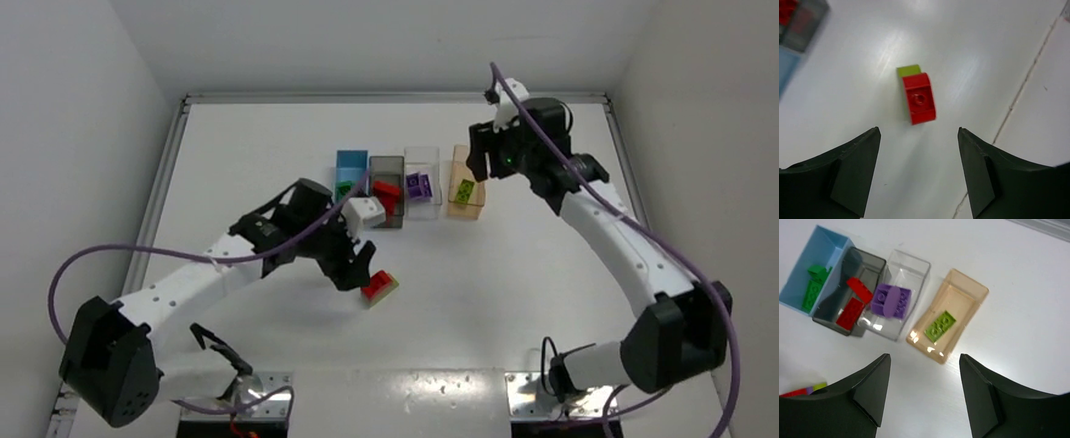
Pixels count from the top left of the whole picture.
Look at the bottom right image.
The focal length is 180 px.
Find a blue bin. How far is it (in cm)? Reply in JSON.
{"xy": [824, 246], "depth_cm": 37.5}
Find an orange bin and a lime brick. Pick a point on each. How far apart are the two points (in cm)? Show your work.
Orange bin: at (969, 287), depth: about 35.2 cm
Lime brick: at (939, 325), depth: about 36.3 cm
Offset in the image plane: about 9.5 cm
Depth offset = 36.3 - 35.2 = 1.1 cm
Total distance = sqrt(offset in the image plane^2 + depth offset^2) = sqrt(9.5^2 + 1.1^2) = 9.6 cm
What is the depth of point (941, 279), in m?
0.396
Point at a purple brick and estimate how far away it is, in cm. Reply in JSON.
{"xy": [892, 300], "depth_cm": 33.9}
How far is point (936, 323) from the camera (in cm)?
36.0
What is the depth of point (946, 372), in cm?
36.8
